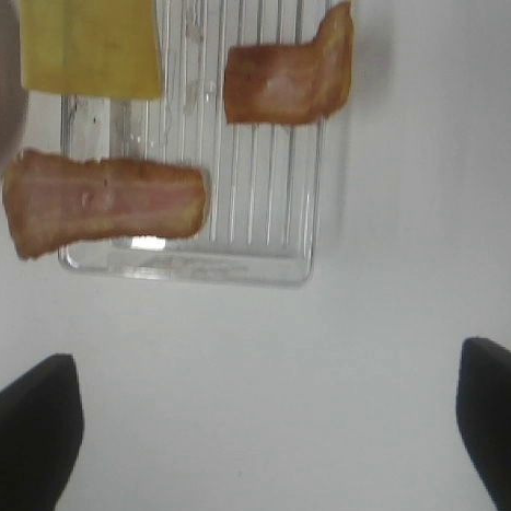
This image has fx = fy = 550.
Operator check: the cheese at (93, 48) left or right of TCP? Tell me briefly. Looks like left.
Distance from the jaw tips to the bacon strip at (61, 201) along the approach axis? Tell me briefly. Still 157 mm.
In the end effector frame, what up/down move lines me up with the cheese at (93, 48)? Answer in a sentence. Nudge it 64 mm up.
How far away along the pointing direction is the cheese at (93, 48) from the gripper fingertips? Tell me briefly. 196 mm from the fingertips.
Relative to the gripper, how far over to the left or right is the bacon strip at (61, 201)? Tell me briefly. Close to 93 mm to the left.
